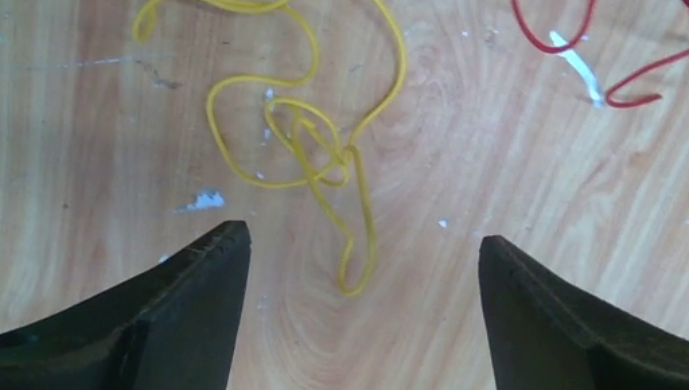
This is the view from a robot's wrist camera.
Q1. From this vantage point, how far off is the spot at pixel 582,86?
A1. It's about 20.1 cm away.

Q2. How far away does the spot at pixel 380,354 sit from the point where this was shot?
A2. Looks like 24.2 cm.

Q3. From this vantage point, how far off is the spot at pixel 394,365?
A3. It's about 24.6 cm away.

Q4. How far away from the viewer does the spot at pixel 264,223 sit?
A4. Its depth is about 21.2 cm.

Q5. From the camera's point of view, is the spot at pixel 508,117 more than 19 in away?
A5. No

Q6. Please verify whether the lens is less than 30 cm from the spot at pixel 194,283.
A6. Yes

